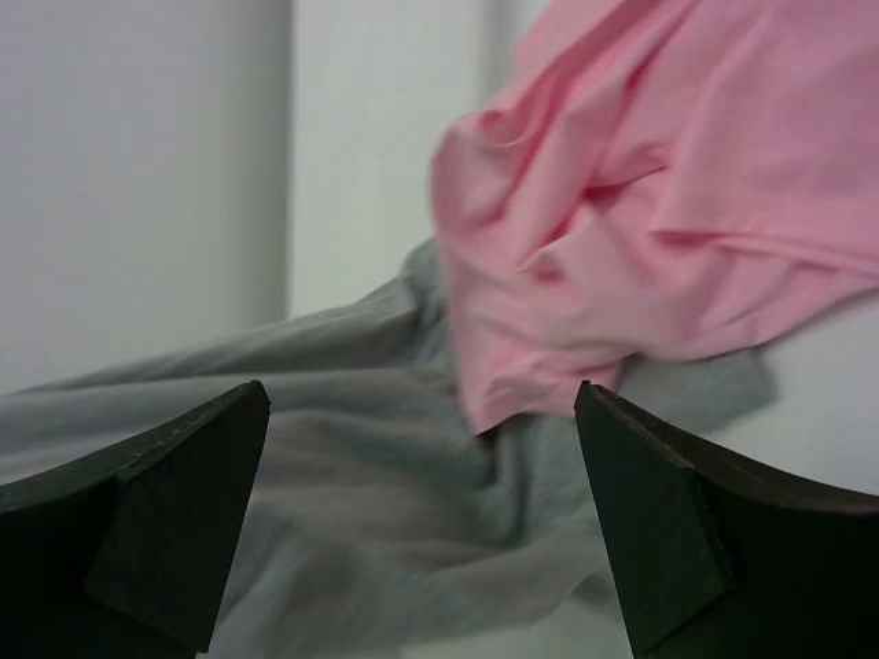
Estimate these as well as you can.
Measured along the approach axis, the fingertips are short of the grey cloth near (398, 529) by 3.0 centimetres.
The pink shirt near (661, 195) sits 17.9 centimetres from the gripper's fingertips.
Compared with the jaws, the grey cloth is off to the left.
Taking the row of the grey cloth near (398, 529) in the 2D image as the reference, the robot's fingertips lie above it.
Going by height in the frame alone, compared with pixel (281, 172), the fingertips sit lower.
